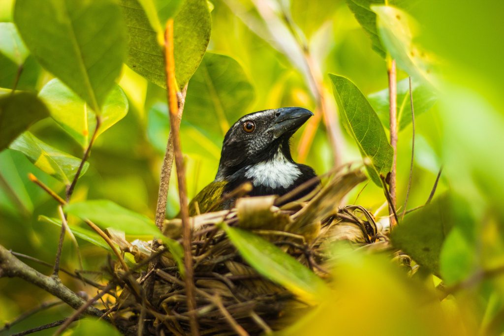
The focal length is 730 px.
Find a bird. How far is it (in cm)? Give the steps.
Position in the image: (257, 160)
Edge pixels: (191, 215), (312, 112)
Size in the image = √((312 − 191)² + (215 − 112)²) = 159 px
Actual size ≈ 9.6 cm
Distance = focal length × actual size ÷ size in the image = 730 × 9.6 ÷ 159 = 44.1 cm
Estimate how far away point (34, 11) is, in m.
0.27
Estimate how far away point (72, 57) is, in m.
0.28
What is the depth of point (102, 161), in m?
0.50
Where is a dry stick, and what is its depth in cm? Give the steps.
Position in the image: (393, 135)
Edge pixels: (392, 59), (393, 226)
Size in the image = √((393 − 392)² + (226 − 59)²) = 167 px
Actual size ≈ 7.9 cm
Distance = focal length × actual size ÷ size in the image = 730 × 7.9 ÷ 167 = 34.5 cm
